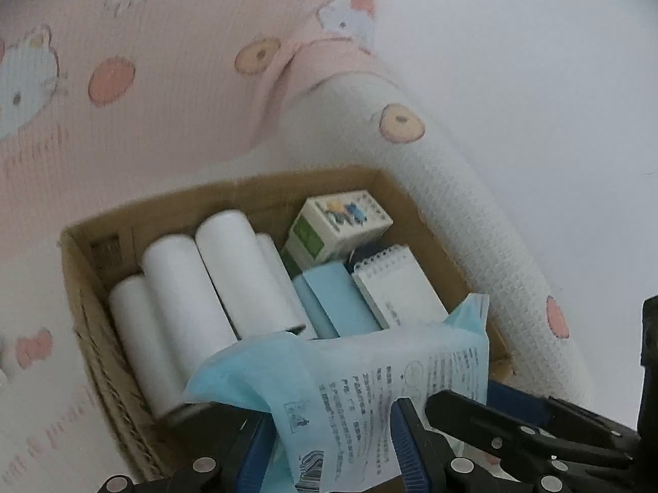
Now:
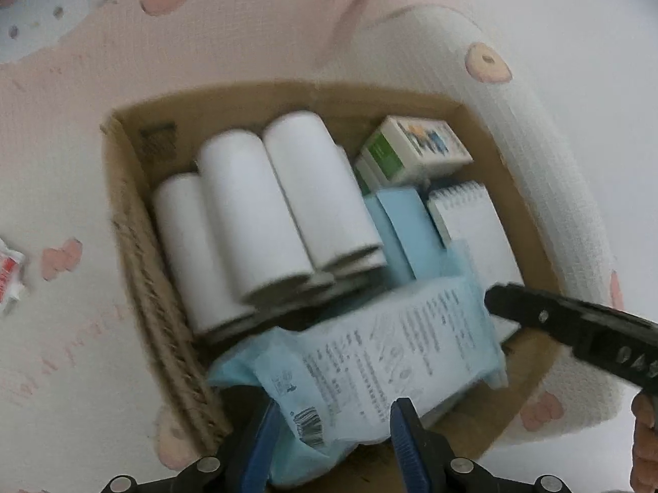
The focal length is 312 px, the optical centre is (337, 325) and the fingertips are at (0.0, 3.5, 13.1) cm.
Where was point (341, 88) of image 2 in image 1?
[259, 182]
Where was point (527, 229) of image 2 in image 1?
[456, 283]
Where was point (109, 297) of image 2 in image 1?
[80, 385]
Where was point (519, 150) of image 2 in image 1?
[439, 206]
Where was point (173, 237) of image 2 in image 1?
[128, 334]
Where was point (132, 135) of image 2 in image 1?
[83, 247]
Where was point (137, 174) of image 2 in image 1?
[92, 279]
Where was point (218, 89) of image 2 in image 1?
[150, 201]
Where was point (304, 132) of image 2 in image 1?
[228, 230]
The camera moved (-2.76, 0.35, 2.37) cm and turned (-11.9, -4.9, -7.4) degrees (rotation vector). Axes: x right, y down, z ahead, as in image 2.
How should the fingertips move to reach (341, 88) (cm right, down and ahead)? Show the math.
Same point in image 1: (259, 182)
Lens distortion: too large to triangulate
Estimated depth ≈ 16.4 cm
Right of the camera ≈ 0.3 cm
Down from the camera ≈ -15.9 cm
From the fingertips = (right, down, depth) - fingertips = (0.3, -15.9, 16.4) - (0.0, 3.5, 13.1) = (0.3, -19.4, 3.3) cm
Between the fingers? no
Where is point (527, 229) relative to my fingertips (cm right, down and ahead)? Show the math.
Same point in image 1: (456, 283)
Lens distortion: too large to triangulate
Estimated depth ≈ 22.7 cm
Right of the camera ≈ 16.7 cm
Down from the camera ≈ -8.4 cm
From the fingertips = (right, down, depth) - fingertips = (16.7, -8.4, 22.7) - (0.0, 3.5, 13.1) = (16.7, -11.9, 9.6) cm
Between the fingers? no
